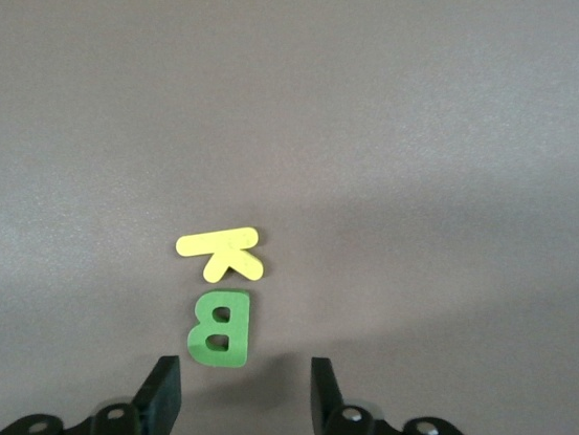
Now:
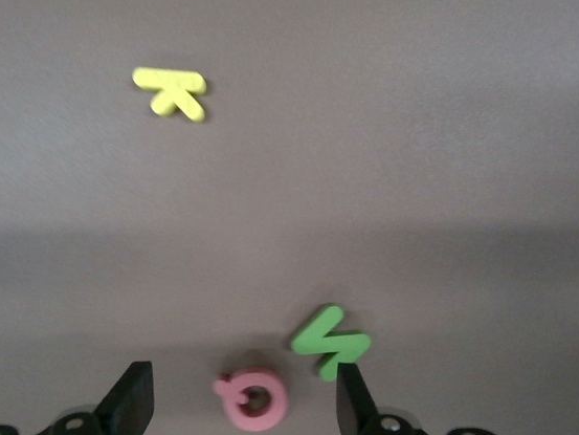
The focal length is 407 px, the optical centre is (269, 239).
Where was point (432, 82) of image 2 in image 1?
[511, 176]
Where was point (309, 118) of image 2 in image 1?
[383, 246]
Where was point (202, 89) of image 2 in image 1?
[258, 242]
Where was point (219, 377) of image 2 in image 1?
out of view
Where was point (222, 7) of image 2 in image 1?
[259, 145]
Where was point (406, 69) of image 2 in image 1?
[479, 169]
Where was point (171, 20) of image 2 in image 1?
[204, 171]
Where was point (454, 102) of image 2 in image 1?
[541, 193]
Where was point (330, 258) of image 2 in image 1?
[439, 397]
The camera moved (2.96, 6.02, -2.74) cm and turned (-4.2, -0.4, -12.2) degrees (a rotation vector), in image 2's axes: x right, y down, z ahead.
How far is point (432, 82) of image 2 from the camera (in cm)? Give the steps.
In image 1: (511, 176)
Lens distortion: small
With the camera's turn undone = (511, 176) rotated by (4.2, 0.4, 12.2) degrees = (528, 199)
Parallax in y = 199 - 82 = 117 px
Pixels from centre = 199 - 239 = -40 px
Depth = (focal length * move down - pixels from centre * move ahead) / parallax = (407 * 6.02 - (-40) * (-2.74)) / 117 = (2450.14 - 109.6) / 117 = 2340.54 / 117 = 20.0 cm
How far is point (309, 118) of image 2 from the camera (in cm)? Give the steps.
In image 1: (383, 246)
Lens distortion: small
With the camera's turn undone = (383, 246) rotated by (4.2, 0.4, 12.2) degrees = (385, 241)
Parallax in y = 241 - 118 = 123 px
Pixels from centre = 241 - 239 = 2 px
Depth = (focal length * move down - pixels from centre * move ahead) / parallax = (407 * 6.02 - 2 * (-2.74)) / 123 = (2450.14 - (-5.48)) / 123 = 2455.62 / 123 = 20.0 cm
